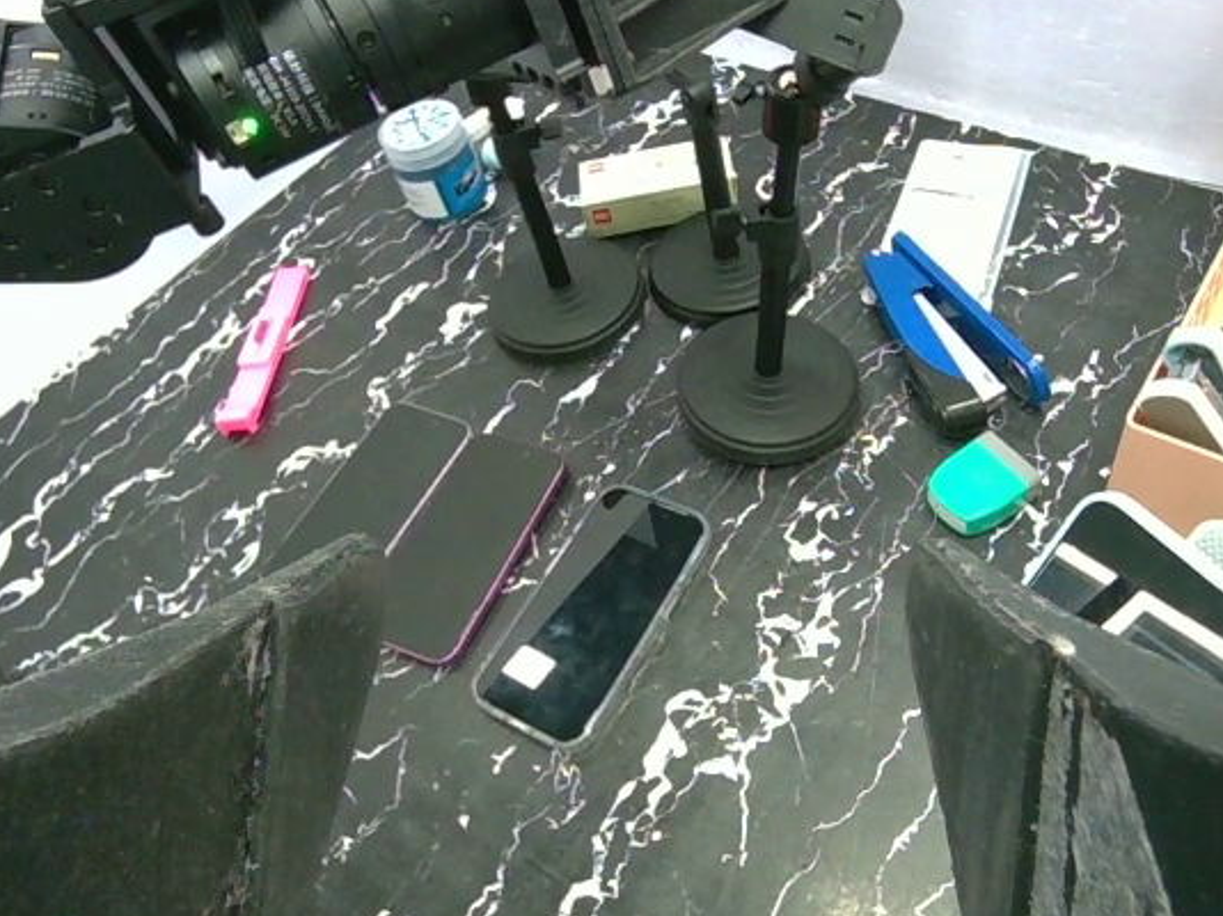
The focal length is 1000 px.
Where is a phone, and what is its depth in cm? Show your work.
Location: (559, 665)
Opposite edges: (522, 728), (666, 502)
Size in the image = sqrt((666 - 522)^2 + (728 - 502)^2) = 268 px
True size: about 14.8 cm
Depth = focal length * true size / size in the image = 1000 * 14.8 / 268 = 55.2 cm
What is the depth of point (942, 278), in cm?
61.7
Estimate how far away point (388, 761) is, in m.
0.519
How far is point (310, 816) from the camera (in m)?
0.120
